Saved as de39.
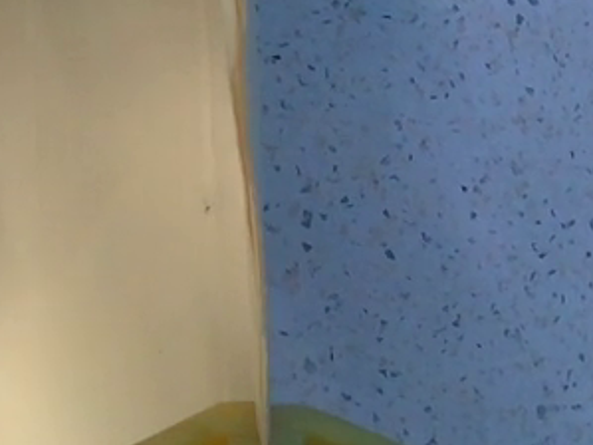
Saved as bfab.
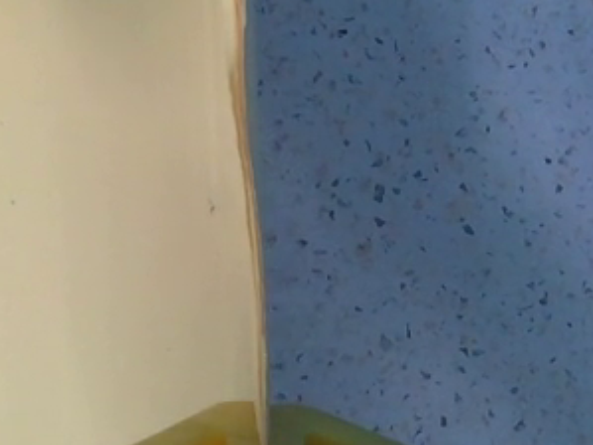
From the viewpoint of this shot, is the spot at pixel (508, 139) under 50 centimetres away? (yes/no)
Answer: Yes
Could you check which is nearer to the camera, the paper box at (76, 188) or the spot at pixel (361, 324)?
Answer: The paper box at (76, 188)
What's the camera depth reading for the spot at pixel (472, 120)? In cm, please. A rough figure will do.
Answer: 22 centimetres
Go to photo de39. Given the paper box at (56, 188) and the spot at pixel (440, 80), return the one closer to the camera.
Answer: The paper box at (56, 188)
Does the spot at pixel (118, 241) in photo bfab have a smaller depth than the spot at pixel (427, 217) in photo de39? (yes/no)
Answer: Yes
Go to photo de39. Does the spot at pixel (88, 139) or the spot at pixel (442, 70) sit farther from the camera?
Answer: The spot at pixel (442, 70)
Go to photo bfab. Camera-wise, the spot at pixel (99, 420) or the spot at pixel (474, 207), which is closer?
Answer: The spot at pixel (99, 420)
